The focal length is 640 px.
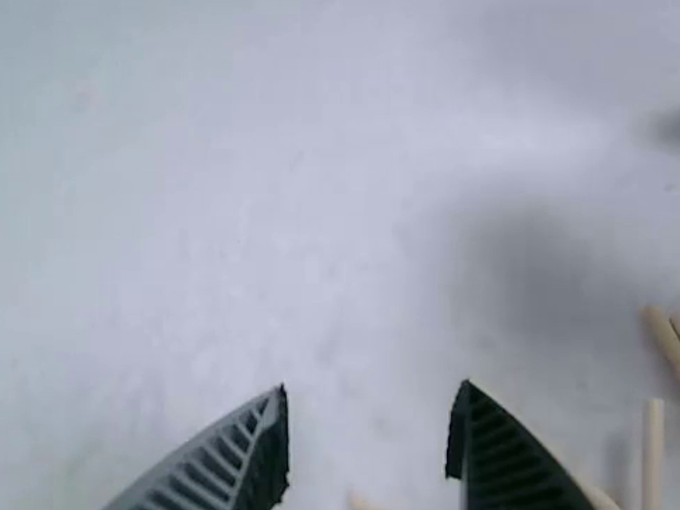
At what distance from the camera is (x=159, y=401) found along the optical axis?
204mm

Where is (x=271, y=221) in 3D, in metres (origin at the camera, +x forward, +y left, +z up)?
(0.236, 0.025, 0.013)

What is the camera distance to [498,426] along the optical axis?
0.120m

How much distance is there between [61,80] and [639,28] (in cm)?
26.7

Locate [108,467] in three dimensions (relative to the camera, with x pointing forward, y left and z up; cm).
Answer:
(19.4, 7.2, -6.6)

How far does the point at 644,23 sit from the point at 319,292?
182mm

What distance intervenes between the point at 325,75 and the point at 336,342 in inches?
5.26

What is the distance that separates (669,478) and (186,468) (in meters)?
0.135

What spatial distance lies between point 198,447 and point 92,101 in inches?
9.36

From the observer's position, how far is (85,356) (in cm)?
21.6

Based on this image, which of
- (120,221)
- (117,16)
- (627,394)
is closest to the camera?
(627,394)

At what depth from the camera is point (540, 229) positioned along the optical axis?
0.216m

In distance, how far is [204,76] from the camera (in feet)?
0.985

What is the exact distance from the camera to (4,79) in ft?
1.070

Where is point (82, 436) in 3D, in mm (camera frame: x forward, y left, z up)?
(201, 83, -58)

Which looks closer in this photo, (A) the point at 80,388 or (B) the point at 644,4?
(A) the point at 80,388

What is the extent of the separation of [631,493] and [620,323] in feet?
0.162

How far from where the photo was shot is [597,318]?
0.198m

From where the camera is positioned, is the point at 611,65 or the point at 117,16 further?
the point at 117,16

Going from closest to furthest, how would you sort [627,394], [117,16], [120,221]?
1. [627,394]
2. [120,221]
3. [117,16]

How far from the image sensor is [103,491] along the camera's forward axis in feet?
0.626

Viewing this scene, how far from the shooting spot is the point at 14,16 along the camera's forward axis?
369 mm

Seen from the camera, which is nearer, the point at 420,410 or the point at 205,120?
the point at 420,410
